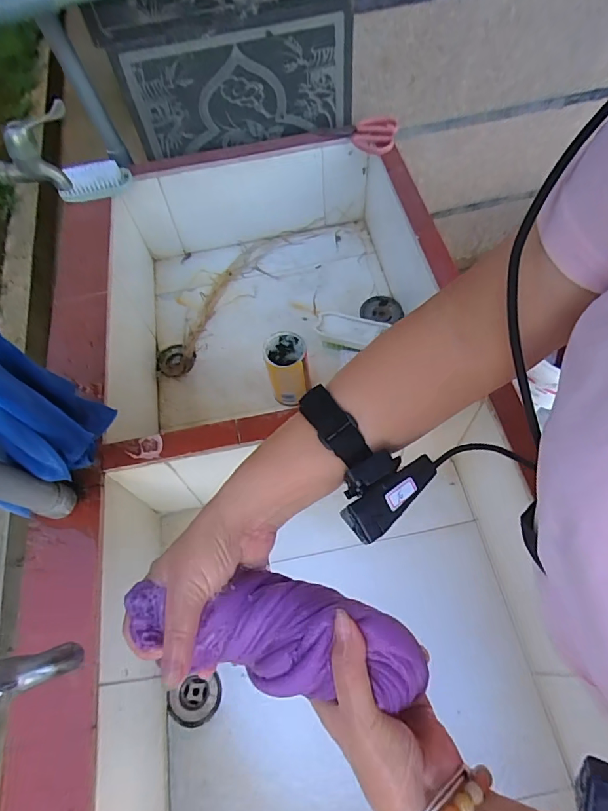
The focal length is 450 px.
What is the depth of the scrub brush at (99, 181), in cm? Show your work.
Edges: (58, 190), (132, 176)
True size parallel to the image plane ≈ 12.3 cm
Size in pixels = sqrt((132 - 58)^2 + (190 - 176)^2) = 75 px
Distance = focal length * true size / size in pixels = 450 * 12.3 / 75 = 73.8 cm
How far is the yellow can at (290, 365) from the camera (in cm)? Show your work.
Edges: (283, 332), (292, 407)
True size parallel to the image plane ≈ 12.0 cm
Size in pixels = sqrt((292 - 283)^2 + (407 - 332)^2) = 76 px
Distance = focal length * true size / size in pixels = 450 * 12.0 / 76 = 71.1 cm
